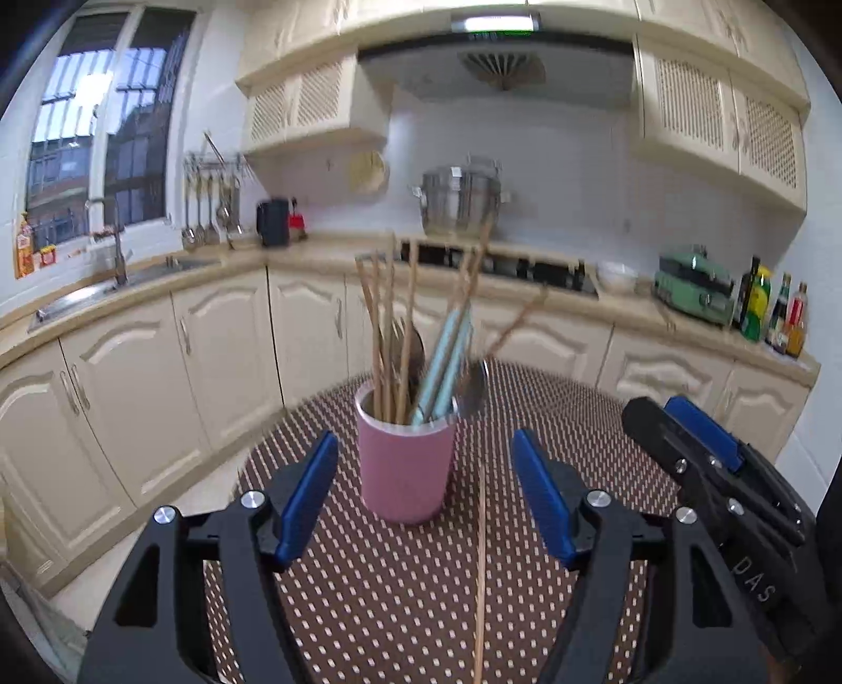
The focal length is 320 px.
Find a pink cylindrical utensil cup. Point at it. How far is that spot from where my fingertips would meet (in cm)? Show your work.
Where the fingertips would meet: pixel (422, 436), depth ~ 13.1 cm
Pink cylindrical utensil cup: pixel (404, 461), depth ~ 22.2 cm
Forward = object depth - fingertip depth = 22.2 - 13.1 = 9.1 cm
Right of the fingertips ~ -1.3 cm
Down from the fingertips ~ 4.3 cm
Total distance = sqrt(forward**2 + right**2 + down**2) = sqrt(9.1**2 + (-1.3)**2 + 4.3**2) = 10.1 cm
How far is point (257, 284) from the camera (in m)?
1.108
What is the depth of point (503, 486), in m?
0.306
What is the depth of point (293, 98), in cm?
108.1
